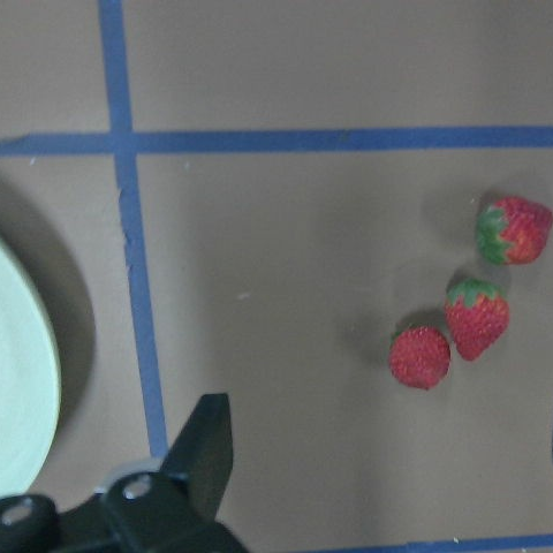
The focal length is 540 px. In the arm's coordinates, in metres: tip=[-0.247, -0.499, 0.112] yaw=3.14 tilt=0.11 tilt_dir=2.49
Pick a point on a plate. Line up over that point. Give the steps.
Plate: at (16, 360)
Going straight down, the gripper lands at: (359, 289)
Offset right in the image ~ -0.165 m
Offset up in the image ~ -0.024 m
Image right, in the arm's axes = (cos(yaw), sin(yaw)) = (cos(3.14), sin(3.14)) = (-1.000, 0.002)
Image up, in the arm's axes = (-sin(yaw), cos(yaw)) = (-0.002, -1.000)
Move = offset right * image right + offset up * image up = -0.165 * (-1.000, 0.002) + (-0.024) * (-0.002, -1.000) = (0.165, 0.024) m
Goal = tip + move = (-0.247, -0.499) + (0.165, 0.024) = (-0.082, -0.475) m
Length of the move = sqrt(0.165**2 + 0.024**2) = 0.167 m
Lined up before moving (within 0.02 m)? 0.167 >= 0.02, so no
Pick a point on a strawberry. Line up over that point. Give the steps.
Strawberry: at (513, 227)
Going straight down, the gripper lands at: (359, 289)
Offset right in the image ~ 0.067 m
Offset up in the image ~ 0.035 m
Image right, in the arm's axes = (cos(yaw), sin(yaw)) = (cos(3.14), sin(3.14)) = (-1.000, 0.002)
Image up, in the arm's axes = (-sin(yaw), cos(yaw)) = (-0.002, -1.000)
Move = offset right * image right + offset up * image up = 0.067 * (-1.000, 0.002) + 0.035 * (-0.002, -1.000) = (-0.067, -0.035) m
Goal = tip + move = (-0.247, -0.499) + (-0.067, -0.035) = (-0.314, -0.534) m
Length of the move = sqrt((-0.067)**2 + (-0.035)**2) = 0.076 m
Lined up before moving (within 0.02 m)? 0.076 >= 0.02, so no
